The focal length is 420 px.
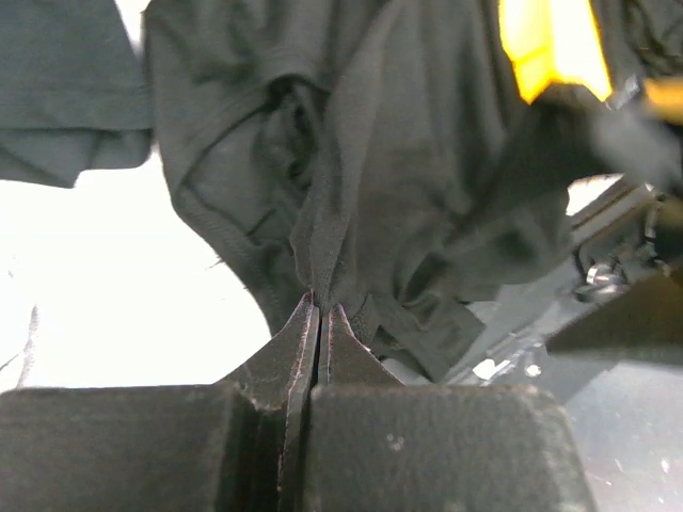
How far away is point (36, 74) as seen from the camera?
0.18 metres

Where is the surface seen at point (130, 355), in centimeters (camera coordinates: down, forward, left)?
(5.3, 23.4, 12.0)

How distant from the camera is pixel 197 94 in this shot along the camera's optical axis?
0.23 meters

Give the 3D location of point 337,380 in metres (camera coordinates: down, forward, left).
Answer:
(0.023, 0.082, 0.001)

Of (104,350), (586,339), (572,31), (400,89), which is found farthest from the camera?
(572,31)

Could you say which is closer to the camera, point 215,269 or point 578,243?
point 215,269

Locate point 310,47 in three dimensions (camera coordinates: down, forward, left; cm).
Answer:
(-10.8, 20.9, 1.7)

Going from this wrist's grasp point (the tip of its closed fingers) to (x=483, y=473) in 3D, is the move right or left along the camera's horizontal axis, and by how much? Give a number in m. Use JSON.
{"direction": "right", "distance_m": 0.016}

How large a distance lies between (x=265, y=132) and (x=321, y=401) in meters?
0.21

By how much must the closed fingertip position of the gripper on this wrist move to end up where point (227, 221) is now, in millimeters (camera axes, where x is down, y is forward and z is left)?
(-41, 88, 60)

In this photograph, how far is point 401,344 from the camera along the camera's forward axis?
0.903 ft

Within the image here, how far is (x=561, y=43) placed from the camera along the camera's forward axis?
0.26 meters

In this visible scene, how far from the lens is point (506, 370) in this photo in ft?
1.06

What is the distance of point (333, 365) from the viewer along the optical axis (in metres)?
0.09

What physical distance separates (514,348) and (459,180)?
14.4 centimetres

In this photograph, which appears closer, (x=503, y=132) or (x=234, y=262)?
(x=234, y=262)

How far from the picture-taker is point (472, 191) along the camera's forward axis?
0.27 meters

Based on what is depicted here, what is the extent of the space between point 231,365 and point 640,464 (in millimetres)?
383

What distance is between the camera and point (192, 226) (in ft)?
0.75

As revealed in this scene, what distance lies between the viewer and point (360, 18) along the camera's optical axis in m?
0.22

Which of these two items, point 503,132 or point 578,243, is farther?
point 578,243

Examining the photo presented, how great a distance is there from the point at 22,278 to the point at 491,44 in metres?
0.31

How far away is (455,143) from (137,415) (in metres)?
0.27

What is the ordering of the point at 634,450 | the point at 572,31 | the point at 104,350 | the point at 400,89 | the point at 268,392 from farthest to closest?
the point at 634,450 > the point at 572,31 > the point at 400,89 > the point at 104,350 > the point at 268,392

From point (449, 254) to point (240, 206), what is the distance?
0.459 ft

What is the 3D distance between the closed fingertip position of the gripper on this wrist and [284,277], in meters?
0.10

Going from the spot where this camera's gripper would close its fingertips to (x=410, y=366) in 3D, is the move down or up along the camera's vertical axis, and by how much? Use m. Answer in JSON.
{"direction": "down", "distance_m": 0.055}
